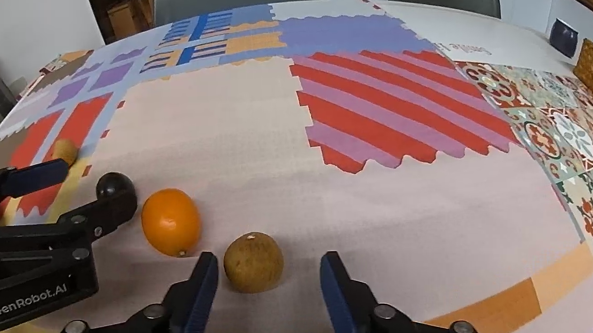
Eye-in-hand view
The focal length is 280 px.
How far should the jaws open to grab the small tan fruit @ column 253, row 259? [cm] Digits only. 2.6
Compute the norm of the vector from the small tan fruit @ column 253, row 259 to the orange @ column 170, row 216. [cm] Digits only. 4.7
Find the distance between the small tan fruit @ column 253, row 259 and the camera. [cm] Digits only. 11.5
